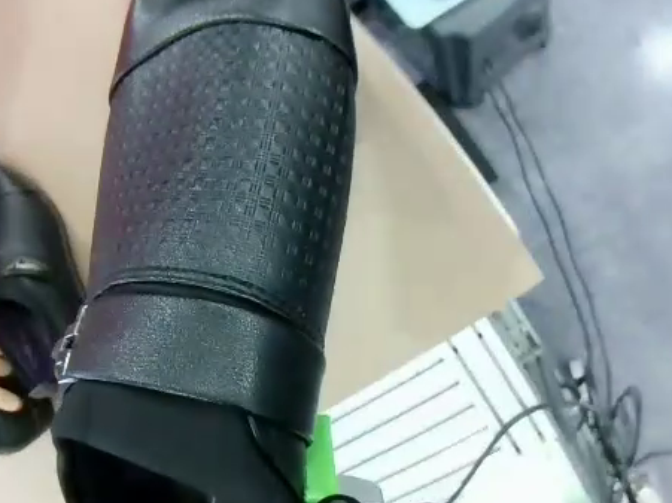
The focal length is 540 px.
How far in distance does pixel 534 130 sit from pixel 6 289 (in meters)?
1.16

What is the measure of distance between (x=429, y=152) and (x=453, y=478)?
1.230 feet

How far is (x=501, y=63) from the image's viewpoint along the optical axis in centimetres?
111.0

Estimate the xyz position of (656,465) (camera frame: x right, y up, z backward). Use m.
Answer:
(0.900, -0.563, -1.229)

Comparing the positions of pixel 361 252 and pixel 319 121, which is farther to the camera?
pixel 361 252

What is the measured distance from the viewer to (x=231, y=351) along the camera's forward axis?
108 millimetres

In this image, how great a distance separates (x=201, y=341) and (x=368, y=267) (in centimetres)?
31.6

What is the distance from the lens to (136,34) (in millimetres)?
144

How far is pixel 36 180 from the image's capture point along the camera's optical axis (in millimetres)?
484

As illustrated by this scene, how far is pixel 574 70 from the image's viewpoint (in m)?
1.18

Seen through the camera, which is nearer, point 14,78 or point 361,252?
point 361,252

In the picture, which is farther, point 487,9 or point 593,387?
point 593,387

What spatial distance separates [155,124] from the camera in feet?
0.42

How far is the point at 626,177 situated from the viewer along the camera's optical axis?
46.36 inches

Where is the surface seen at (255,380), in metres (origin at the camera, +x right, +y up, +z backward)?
(-0.016, -0.026, -0.108)

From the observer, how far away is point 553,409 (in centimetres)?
54.6

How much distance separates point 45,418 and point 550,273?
3.716 feet

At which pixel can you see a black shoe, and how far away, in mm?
(233, 180), 123 mm
